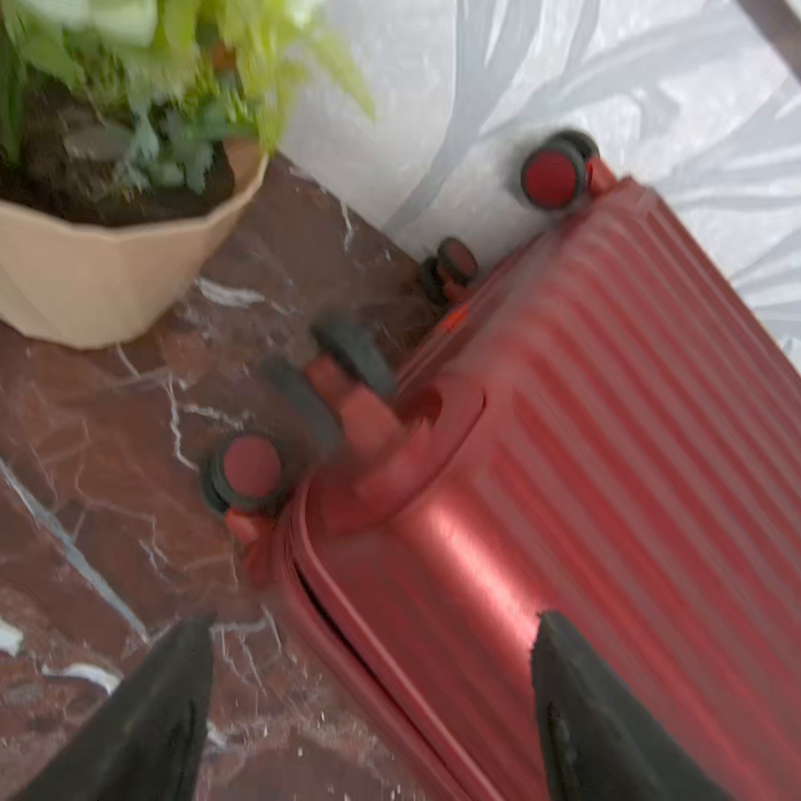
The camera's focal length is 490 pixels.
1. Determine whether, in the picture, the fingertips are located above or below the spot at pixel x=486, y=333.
Below.
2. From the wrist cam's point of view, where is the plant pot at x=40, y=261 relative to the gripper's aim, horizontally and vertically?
Left 6.3 inches and up 0.9 inches.
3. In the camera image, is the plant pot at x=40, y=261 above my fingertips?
Yes.
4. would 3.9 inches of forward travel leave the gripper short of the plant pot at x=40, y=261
Yes.
